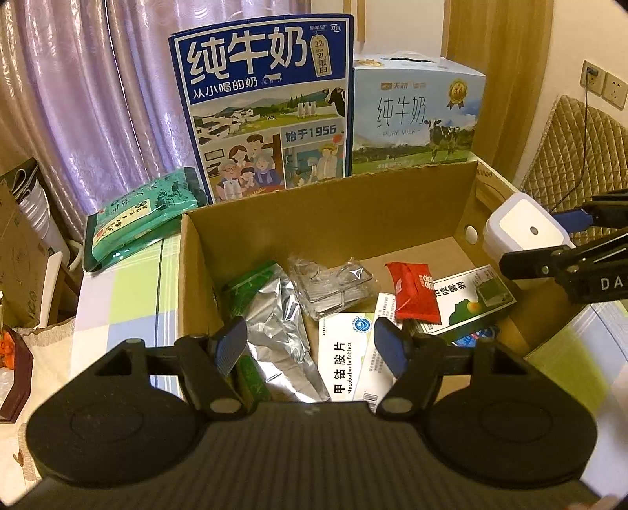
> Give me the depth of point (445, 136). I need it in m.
0.458 m.
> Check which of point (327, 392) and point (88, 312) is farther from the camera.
Point (88, 312).
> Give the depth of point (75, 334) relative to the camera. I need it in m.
0.287 m.
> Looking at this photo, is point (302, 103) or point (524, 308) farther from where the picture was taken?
Point (302, 103).
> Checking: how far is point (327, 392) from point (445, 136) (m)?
0.459 m.
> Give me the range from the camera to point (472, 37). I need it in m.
0.455 m.
